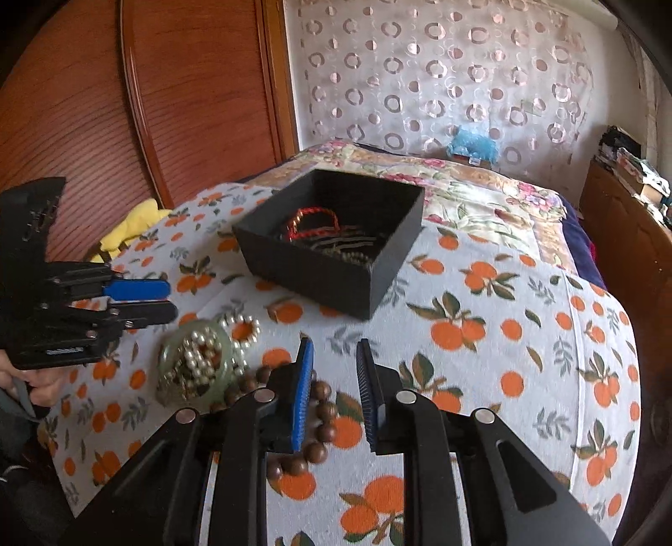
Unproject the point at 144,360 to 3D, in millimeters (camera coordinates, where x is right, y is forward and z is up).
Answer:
(-170, 178, -69)

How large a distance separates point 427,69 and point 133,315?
2.070 m

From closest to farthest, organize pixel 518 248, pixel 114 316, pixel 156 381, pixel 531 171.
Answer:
pixel 114 316, pixel 156 381, pixel 518 248, pixel 531 171

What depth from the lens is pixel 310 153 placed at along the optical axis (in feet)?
4.099

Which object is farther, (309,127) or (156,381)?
(309,127)

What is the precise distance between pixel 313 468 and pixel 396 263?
0.160 m

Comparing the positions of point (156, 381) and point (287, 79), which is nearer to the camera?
point (156, 381)

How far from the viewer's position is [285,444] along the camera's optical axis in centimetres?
6.6

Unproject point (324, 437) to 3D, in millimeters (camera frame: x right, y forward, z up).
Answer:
(-6, 128, -88)

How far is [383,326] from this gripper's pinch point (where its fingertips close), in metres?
0.069

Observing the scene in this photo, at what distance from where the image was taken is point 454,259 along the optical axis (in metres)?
0.232

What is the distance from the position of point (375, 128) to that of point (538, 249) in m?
1.639

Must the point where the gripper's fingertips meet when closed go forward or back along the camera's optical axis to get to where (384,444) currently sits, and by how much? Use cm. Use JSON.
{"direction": "back", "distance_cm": 6.3}

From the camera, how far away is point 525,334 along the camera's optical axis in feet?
0.542

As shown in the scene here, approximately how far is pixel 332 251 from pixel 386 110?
196.1 centimetres

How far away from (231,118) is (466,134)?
158.1 centimetres

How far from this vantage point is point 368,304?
17.6cm

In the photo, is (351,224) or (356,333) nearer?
(356,333)

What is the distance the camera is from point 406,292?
0.687ft

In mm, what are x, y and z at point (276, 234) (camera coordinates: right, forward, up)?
(-58, 251, 48)

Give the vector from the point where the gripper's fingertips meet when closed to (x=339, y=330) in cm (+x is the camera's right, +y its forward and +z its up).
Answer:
(0.2, 6.0, 0.1)

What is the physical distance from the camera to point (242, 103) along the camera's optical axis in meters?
0.917

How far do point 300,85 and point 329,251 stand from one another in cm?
226.8

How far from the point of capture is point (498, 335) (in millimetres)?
169

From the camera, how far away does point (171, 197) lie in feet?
2.596

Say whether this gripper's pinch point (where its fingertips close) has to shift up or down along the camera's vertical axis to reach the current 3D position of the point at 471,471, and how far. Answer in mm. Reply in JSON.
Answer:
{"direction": "down", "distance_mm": 17}

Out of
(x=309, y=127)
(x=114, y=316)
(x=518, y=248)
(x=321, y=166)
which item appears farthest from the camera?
(x=309, y=127)
